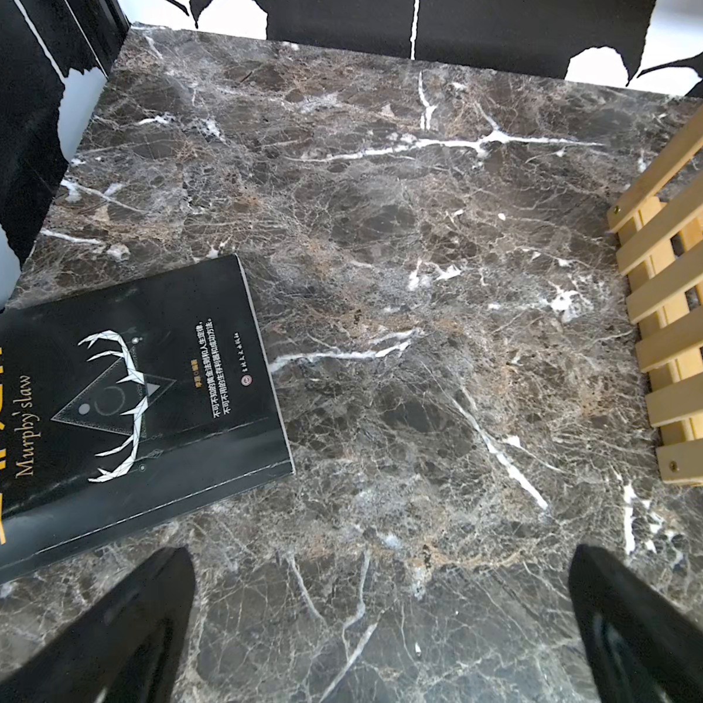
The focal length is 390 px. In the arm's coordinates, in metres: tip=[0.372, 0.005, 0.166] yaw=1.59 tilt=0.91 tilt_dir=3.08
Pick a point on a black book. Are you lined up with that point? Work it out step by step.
Black book: pixel (82, 416)
Where the gripper would land, going straight down: (355, 547)
Offset right in the picture ~ -0.163 m
Offset up in the picture ~ 0.067 m
Picture right, in the arm's axes = (cos(yaw), sin(yaw)) = (cos(1.59), sin(1.59)) = (-0.019, 1.000)
Picture up, in the arm's axes = (-sin(yaw), cos(yaw)) = (-1.000, -0.019)
Move = offset right * picture right + offset up * picture up = -0.163 * (-0.019, 1.000) + 0.067 * (-1.000, -0.019) = (-0.064, -0.164) m
New position = tip + move = (0.372, 0.005) + (-0.064, -0.164) = (0.308, -0.159) m
Distance to move = sqrt((-0.064)**2 + (-0.164)**2) = 0.176 m
Lined up (within 0.02 m)? 0.176 >= 0.02, so no
